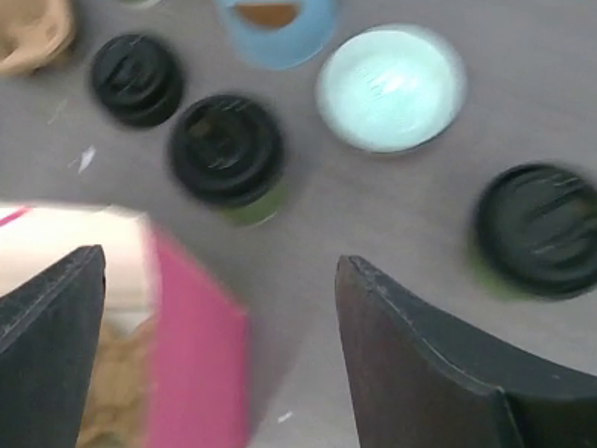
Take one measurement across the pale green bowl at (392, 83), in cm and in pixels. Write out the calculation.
Actual size ≈ 10.8 cm
Edge pixels: (375, 28), (406, 150)
Apparent size = √((406 - 375)² + (150 - 28)²) = 126 px
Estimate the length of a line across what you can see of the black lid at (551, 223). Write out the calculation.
Actual size ≈ 7.8 cm
Edge pixels: (513, 282), (582, 178)
Apparent size = √((582 - 513)² + (282 - 178)²) = 125 px
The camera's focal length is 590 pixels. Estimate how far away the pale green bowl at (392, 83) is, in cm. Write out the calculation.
Depth = focal length · actual size / apparent size = 590 · 10.8 / 126 = 50.6 cm
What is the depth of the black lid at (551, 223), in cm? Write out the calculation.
Depth = focal length · actual size / apparent size = 590 · 7.8 / 125 = 36.8 cm
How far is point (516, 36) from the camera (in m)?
0.530
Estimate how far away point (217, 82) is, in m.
0.574
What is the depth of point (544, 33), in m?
0.525
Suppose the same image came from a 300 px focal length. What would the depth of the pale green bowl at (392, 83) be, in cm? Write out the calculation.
Depth = focal length · actual size / apparent size = 300 · 10.8 / 126 = 25.7 cm
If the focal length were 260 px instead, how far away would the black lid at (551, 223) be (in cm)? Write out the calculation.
Depth = focal length · actual size / apparent size = 260 · 7.8 / 125 = 16.2 cm
